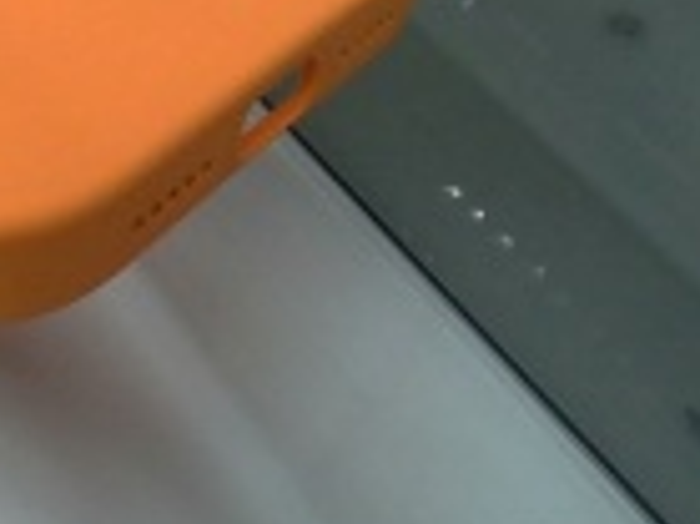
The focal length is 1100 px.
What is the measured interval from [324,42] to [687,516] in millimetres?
96

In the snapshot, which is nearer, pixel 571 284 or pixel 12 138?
pixel 12 138

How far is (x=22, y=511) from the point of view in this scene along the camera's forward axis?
0.14 m

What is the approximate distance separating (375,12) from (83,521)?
0.248 feet

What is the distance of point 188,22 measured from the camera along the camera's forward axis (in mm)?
95

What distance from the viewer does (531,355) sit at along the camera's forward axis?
0.577 ft

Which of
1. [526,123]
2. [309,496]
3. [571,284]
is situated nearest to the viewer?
[309,496]

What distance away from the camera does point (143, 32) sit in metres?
0.09

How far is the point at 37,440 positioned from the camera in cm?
14.6

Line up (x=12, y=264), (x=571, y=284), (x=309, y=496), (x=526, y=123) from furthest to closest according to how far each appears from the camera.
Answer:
(x=526, y=123)
(x=571, y=284)
(x=309, y=496)
(x=12, y=264)

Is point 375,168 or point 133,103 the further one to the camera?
point 375,168

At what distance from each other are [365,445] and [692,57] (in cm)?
12.4

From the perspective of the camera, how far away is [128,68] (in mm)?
89

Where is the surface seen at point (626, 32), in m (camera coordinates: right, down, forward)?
(0.055, -0.046, 0.240)

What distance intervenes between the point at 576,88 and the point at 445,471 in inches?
3.74

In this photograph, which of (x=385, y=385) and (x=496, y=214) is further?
(x=496, y=214)

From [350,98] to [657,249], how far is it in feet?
0.20

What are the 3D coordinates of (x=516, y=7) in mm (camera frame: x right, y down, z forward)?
(33, -52, 238)

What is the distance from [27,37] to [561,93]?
15.0cm

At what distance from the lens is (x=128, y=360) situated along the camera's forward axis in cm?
15.9

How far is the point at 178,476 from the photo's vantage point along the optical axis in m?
0.15

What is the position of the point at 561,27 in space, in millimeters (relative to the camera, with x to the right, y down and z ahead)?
(42, -47, 237)

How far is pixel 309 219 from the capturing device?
186 millimetres
